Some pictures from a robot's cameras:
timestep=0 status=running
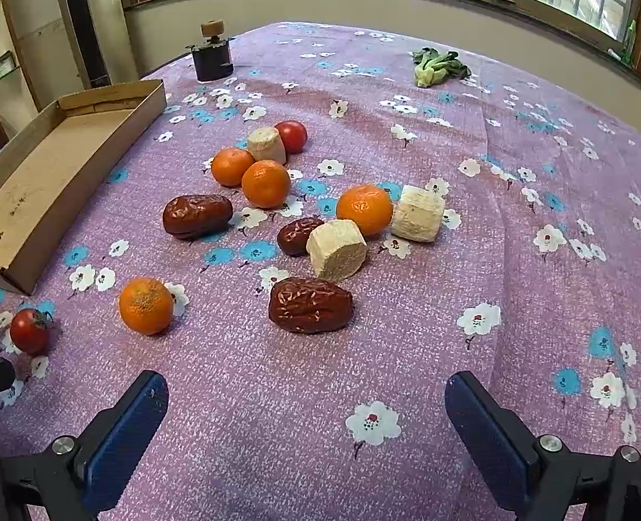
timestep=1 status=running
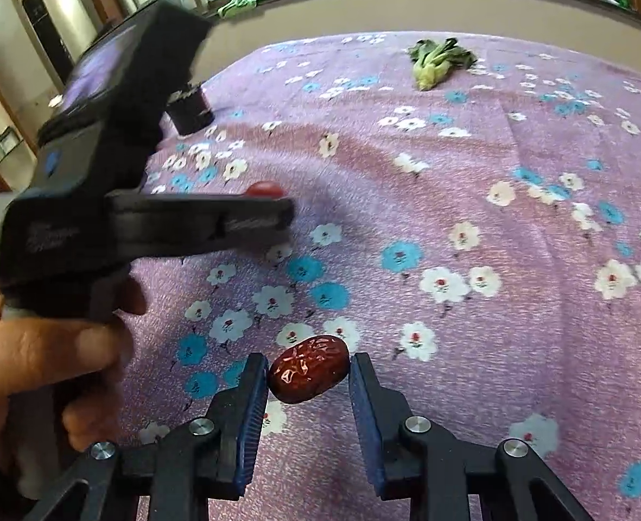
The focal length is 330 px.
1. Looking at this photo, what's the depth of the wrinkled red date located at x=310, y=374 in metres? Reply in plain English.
It's 0.112 meters away.
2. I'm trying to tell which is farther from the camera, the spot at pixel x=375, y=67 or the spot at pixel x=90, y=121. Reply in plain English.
It's the spot at pixel x=375, y=67.
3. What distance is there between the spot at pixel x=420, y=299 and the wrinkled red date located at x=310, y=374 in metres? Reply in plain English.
Best guess: 0.083 meters.
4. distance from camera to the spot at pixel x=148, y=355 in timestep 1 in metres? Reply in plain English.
Depth: 0.186 meters.
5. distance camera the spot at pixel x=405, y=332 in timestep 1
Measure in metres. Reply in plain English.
The spot at pixel x=405, y=332 in timestep 1 sits about 0.161 meters away.
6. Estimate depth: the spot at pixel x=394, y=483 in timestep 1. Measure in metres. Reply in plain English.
Roughly 0.062 meters from the viewpoint.
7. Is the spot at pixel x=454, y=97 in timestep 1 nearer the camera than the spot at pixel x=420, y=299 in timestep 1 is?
no
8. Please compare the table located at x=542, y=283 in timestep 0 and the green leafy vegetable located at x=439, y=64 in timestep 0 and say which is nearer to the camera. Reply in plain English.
The table is nearer the lens.
